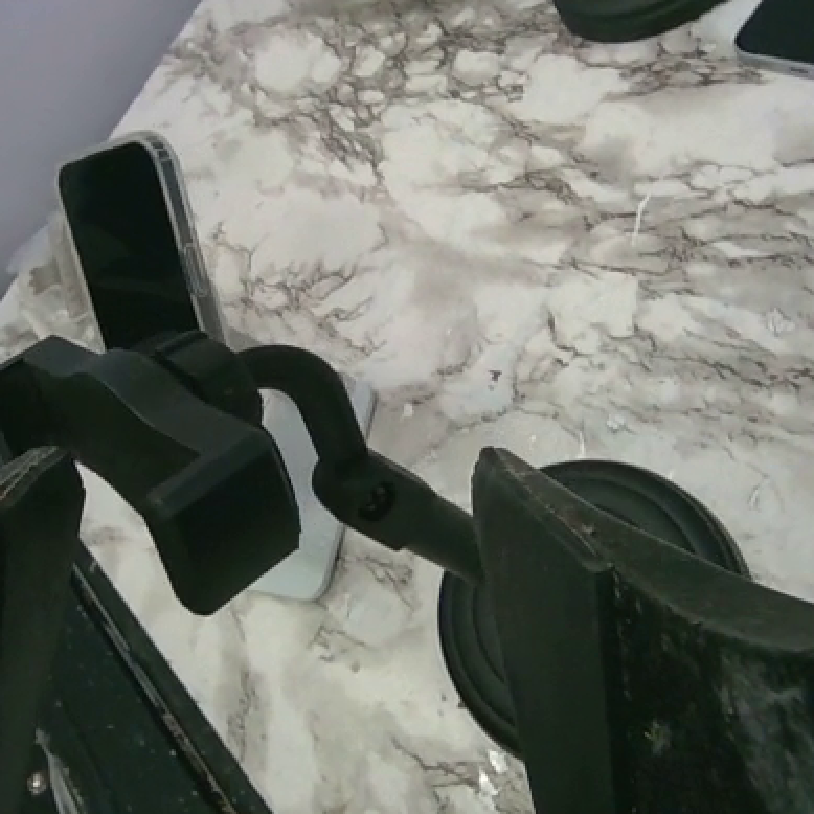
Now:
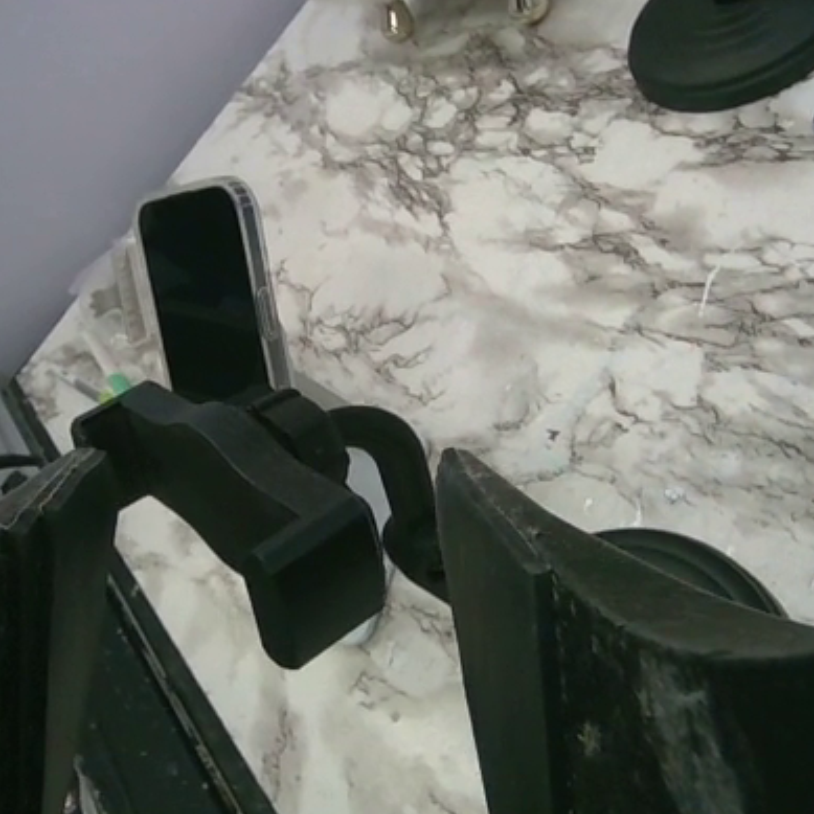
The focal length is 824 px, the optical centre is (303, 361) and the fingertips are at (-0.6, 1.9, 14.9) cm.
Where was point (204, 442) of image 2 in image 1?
[104, 390]
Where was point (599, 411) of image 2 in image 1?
[539, 347]
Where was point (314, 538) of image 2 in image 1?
[216, 477]
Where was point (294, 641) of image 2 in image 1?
[205, 585]
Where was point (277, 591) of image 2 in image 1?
[178, 533]
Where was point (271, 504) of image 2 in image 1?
[172, 446]
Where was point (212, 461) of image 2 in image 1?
[113, 408]
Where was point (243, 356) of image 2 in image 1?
[179, 321]
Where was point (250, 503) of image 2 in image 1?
[151, 447]
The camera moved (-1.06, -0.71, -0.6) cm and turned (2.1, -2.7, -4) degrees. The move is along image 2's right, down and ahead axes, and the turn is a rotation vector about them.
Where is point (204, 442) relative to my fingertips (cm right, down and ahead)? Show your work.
In image 1: (104, 390)
Lens distortion: small
Corrected for the turn = (104, 390) rotated by (-2.1, 2.7, 4) degrees = (142, 407)
Shift in x = 142 − 204 = -62 px
Pixels from centre = 142 − 303 = -161 px
Depth = (focal length × move right − pixels from centre × move ahead) / shift = (824 × (-1.06) − (-161) × (-0.6)) / (-62) = (-873.44 − 96.6) / (-62) = -970.04 / (-62) = 15.6 cm
Right of the camera = (x − centre x) × depth / focal length = (204 − 303) × 15.6 / 824 = -1.9 cm
Down from the camera = (y − centre y) × depth / focal length = (442 − 361) × 15.6 / 824 = 1.5 cm
Offset = (right, down, depth) − fingertips = (-1.9, 1.5, 15.6) − (-0.6, 1.9, 14.9) = (-1.3, -0.4, 0.7) cm
Is that point where the fingertips would close? maybe
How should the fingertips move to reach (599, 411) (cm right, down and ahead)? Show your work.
In image 1: (539, 347)
Lens distortion: small, but the shift is too small to rely on once the turn is undone
Depth ≈ 36.1 cm
Right of the camera = (x − centre x) × depth / focal length = (599 − 303) × 36.1 / 824 = 13.0 cm
Down from the camera = (y − centre y) × depth / focal length = (411 − 361) × 36.1 / 824 = 2.2 cm
Offset = (right, down, depth) − fingertips = (13.0, 2.2, 36.1) − (-0.6, 1.9, 14.9) = (13.6, 0.3, 21.2) cm
Is that point where the fingertips would close? no
